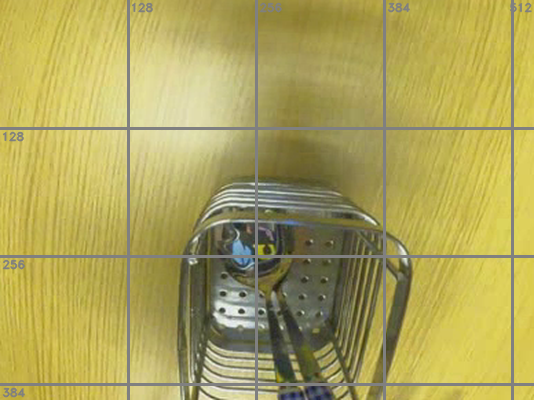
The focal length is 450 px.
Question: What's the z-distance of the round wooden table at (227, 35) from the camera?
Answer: 224 mm

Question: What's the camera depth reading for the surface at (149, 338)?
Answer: 261 mm

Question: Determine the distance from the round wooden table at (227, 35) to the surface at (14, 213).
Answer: 169 mm

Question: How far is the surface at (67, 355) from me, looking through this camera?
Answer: 267 mm

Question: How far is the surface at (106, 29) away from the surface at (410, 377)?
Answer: 314 mm

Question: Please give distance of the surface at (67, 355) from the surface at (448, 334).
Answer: 257 mm

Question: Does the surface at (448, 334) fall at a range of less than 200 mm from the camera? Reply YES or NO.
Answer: NO

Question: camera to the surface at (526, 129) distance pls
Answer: 233 mm

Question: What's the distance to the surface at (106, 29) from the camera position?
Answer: 222 mm

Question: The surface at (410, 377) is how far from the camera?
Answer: 276 mm

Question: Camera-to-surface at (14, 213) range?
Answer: 246 mm

